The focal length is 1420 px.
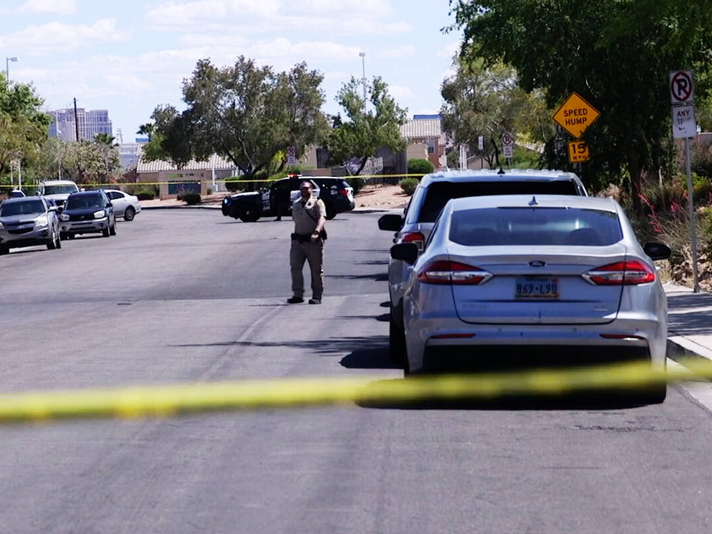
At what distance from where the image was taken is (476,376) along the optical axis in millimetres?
11230

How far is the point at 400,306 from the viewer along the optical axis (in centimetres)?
1290

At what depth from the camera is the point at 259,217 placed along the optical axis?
5758 centimetres

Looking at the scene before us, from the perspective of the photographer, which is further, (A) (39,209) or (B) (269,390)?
(A) (39,209)

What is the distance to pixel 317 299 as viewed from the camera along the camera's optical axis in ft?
72.1

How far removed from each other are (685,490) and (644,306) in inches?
108

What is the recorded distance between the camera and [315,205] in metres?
21.8

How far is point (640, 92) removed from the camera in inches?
1198

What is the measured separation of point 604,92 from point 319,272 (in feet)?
37.2

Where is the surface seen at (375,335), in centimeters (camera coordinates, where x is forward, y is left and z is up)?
(1655, -22, -80)

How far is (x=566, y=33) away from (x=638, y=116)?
2.38m

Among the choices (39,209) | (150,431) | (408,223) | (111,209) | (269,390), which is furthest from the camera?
(111,209)

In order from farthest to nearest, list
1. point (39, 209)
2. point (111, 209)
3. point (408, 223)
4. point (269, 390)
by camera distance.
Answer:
1. point (111, 209)
2. point (39, 209)
3. point (408, 223)
4. point (269, 390)

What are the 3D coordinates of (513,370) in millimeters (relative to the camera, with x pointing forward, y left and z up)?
(10780, -1191, -785)

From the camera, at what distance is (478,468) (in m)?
8.36

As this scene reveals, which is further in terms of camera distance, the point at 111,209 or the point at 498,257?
the point at 111,209

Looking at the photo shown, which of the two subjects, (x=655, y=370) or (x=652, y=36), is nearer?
(x=655, y=370)

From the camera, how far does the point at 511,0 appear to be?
101 feet

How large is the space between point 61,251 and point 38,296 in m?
15.4

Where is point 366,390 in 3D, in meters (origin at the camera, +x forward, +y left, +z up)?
(11.60, -0.09, -1.01)

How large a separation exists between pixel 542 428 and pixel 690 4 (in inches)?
305

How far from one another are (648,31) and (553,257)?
67.3 ft

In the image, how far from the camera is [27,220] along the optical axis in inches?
1648
